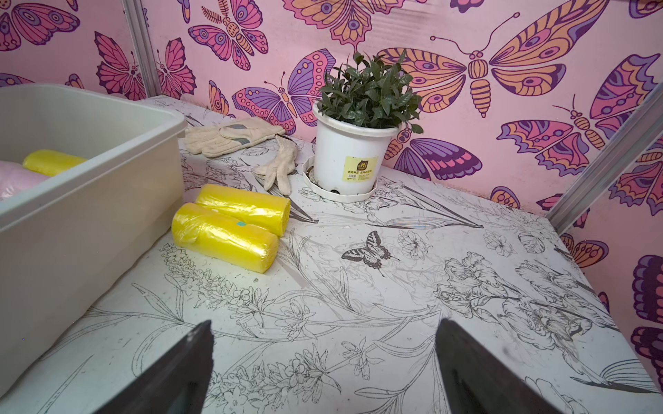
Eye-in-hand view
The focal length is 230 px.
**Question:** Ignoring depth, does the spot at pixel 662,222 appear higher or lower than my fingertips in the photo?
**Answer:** Higher

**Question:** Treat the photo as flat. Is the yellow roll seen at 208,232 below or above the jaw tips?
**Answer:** Above

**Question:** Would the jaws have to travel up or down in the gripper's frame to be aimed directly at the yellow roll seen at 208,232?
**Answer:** Down

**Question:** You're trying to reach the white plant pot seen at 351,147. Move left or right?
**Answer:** Right

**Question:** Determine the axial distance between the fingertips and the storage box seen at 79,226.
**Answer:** 4.1 inches

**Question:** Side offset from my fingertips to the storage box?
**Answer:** Left 8.2 inches

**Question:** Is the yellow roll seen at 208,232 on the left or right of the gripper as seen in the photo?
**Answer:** Left

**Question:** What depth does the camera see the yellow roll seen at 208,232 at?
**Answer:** 11.5 inches

